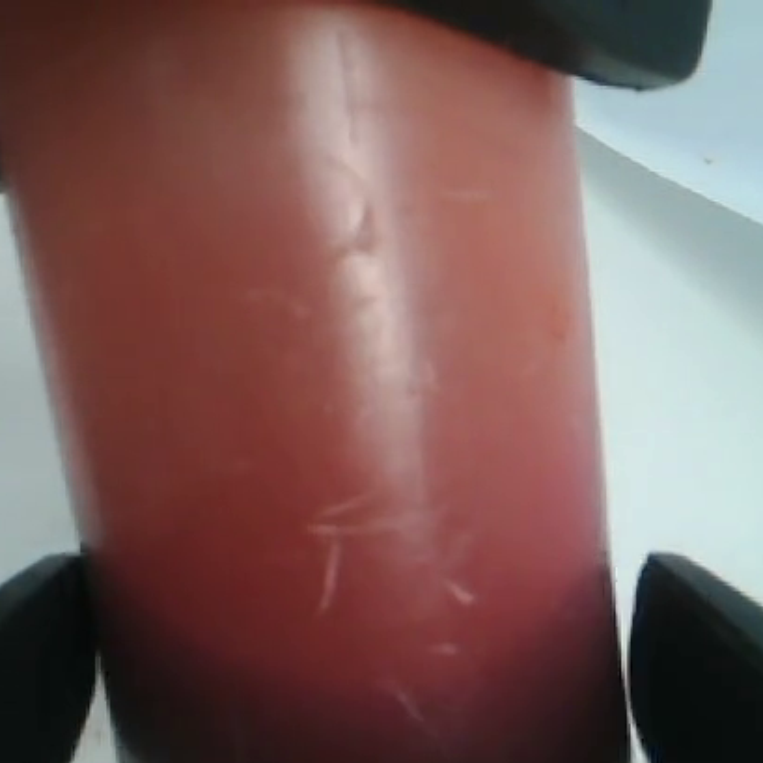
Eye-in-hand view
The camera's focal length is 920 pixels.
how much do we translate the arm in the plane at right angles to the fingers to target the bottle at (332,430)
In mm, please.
Left 3 mm; up 42 mm
